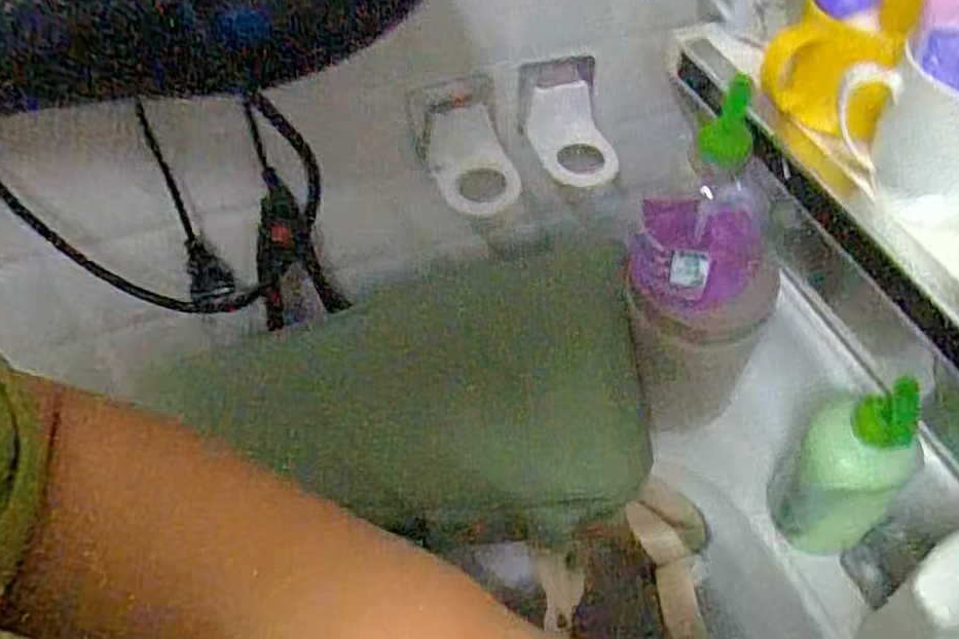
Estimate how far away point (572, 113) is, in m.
0.51
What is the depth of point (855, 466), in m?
0.49
